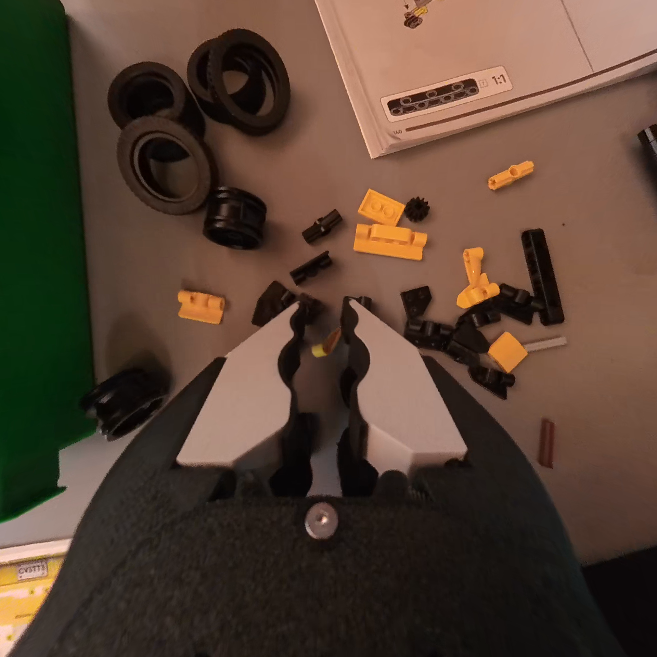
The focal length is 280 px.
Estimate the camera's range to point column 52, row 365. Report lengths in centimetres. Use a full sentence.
The picture puts point column 52, row 365 at a depth of 13.0cm.
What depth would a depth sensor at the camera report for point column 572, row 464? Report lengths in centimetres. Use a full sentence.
The distance from the camera to point column 572, row 464 is 15.1cm.
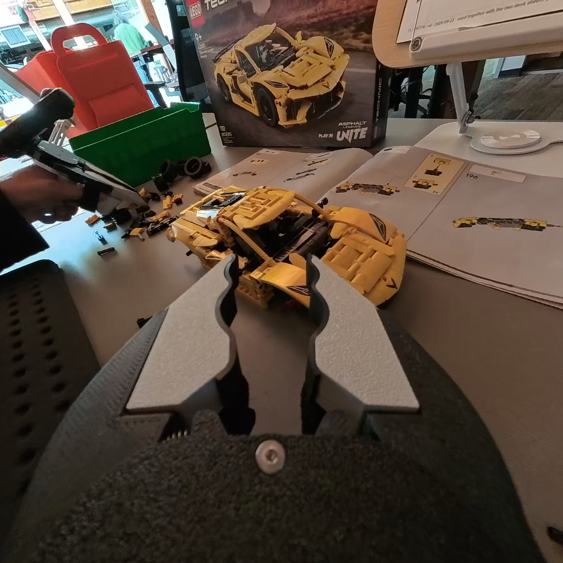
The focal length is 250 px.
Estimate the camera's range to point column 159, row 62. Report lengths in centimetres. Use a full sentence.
The picture puts point column 159, row 62 at a depth of 359.4cm.
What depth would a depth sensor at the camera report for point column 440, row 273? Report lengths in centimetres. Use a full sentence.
The distance from the camera to point column 440, row 273 is 22.7cm.
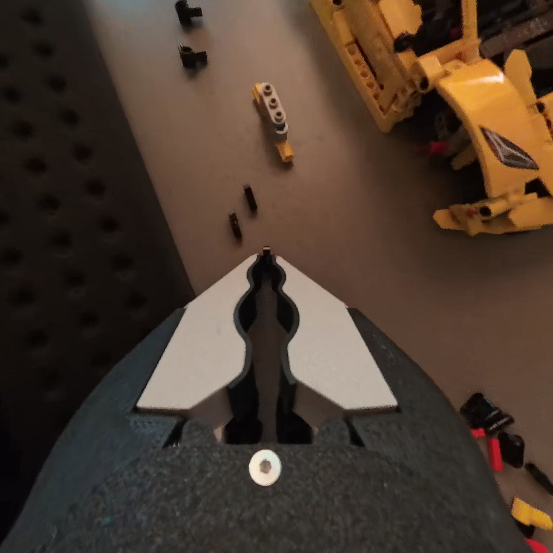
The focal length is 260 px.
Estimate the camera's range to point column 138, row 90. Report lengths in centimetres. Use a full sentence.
The picture puts point column 138, row 90 at a depth of 16.8cm.
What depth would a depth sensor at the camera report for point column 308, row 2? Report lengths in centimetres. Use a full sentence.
The distance from the camera to point column 308, row 2 is 17.6cm.
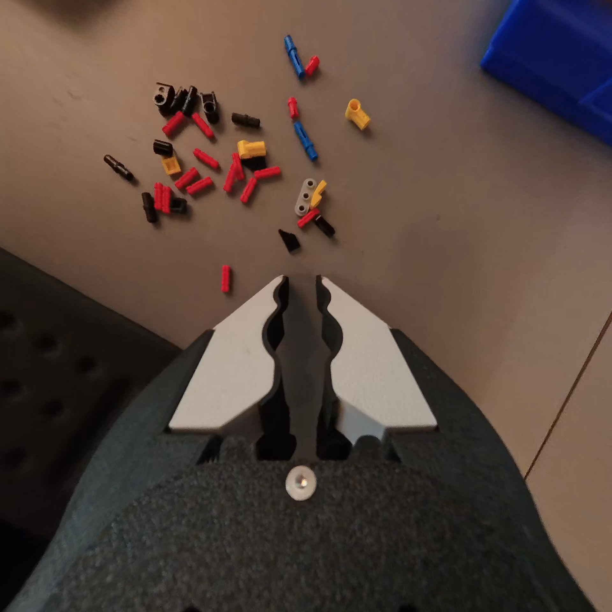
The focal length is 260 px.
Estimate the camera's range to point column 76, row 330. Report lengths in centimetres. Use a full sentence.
The picture puts point column 76, row 330 at a depth of 12.9cm.
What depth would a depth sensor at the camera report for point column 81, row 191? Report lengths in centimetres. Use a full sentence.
The distance from the camera to point column 81, row 191 is 14.7cm.
